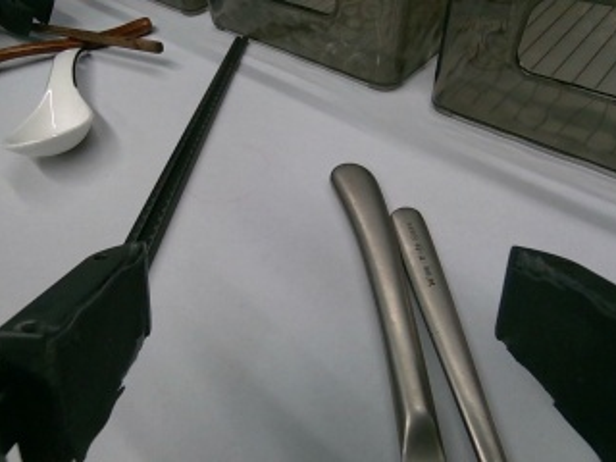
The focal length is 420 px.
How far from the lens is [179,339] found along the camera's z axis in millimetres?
140

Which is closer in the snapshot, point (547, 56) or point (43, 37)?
point (547, 56)

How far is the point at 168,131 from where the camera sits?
215mm

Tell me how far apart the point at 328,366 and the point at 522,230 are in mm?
88

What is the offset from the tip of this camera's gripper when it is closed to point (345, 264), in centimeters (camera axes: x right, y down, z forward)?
(1.2, 0.6, 4.2)

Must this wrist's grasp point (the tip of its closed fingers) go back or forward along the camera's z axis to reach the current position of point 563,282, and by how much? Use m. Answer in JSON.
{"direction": "back", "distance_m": 0.040}

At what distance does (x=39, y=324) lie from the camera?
0.06 metres

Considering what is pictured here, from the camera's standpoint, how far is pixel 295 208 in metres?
0.17

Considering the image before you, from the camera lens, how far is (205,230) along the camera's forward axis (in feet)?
0.56

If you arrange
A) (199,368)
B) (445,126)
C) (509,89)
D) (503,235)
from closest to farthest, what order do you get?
1. (199,368)
2. (503,235)
3. (509,89)
4. (445,126)

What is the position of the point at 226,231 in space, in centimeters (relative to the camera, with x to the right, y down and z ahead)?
(-3.4, 0.0, 17.0)

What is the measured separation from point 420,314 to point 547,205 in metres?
0.07

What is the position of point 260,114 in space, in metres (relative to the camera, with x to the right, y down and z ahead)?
(-0.025, -0.061, 0.218)

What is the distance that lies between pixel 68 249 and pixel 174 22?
206 mm

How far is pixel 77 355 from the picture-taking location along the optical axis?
0.06 m

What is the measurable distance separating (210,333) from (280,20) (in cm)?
18.5

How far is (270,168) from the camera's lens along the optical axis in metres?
0.19

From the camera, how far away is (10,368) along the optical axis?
2.24 inches

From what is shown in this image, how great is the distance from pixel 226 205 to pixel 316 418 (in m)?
0.10

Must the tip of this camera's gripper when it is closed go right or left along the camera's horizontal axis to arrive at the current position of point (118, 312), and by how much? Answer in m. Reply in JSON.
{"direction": "left", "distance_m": 0.036}

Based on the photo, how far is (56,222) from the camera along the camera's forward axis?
180mm

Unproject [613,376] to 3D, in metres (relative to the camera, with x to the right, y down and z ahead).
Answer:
(0.045, 0.021, 0.064)

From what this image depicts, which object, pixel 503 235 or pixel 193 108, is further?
pixel 193 108

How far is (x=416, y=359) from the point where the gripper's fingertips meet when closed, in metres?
0.05

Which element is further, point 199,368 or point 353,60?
point 353,60

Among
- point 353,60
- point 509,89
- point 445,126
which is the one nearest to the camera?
point 509,89
